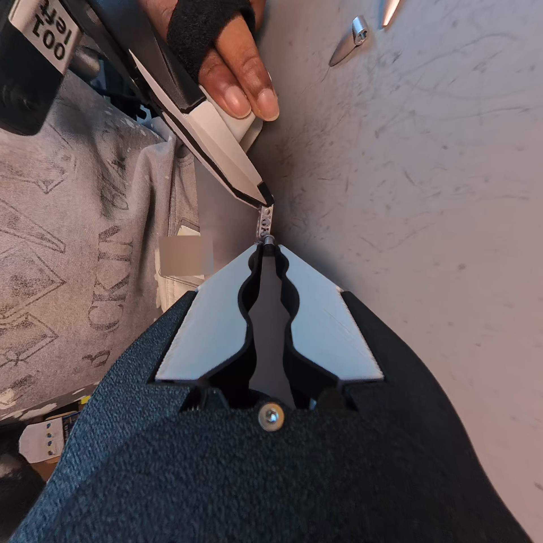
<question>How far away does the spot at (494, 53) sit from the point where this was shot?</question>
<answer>approximately 8.3 cm</answer>
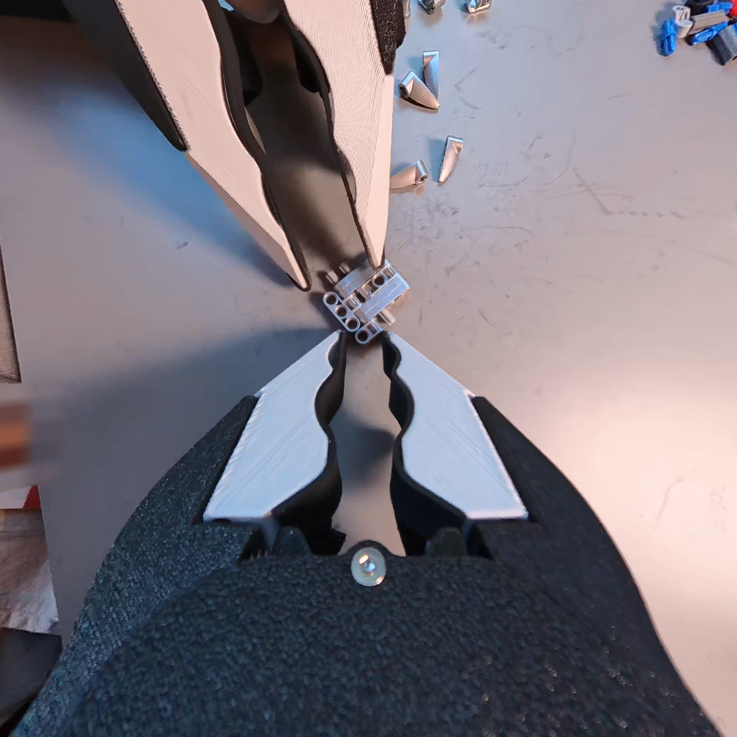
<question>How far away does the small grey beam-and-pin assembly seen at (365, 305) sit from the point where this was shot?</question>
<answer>approximately 15.3 cm</answer>
